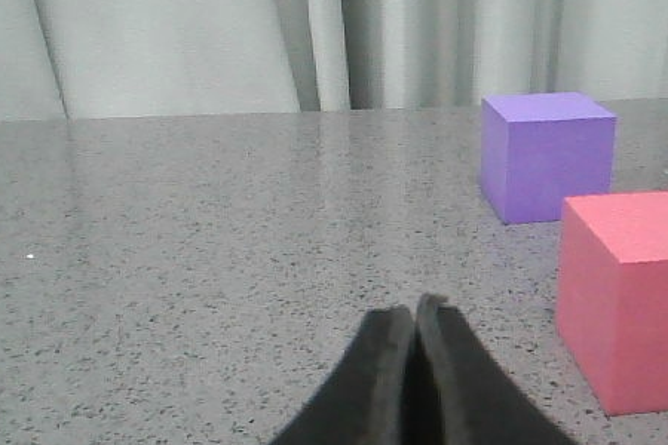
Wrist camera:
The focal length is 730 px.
- What's the actual width across the purple cube, in inches?
- 3.1in
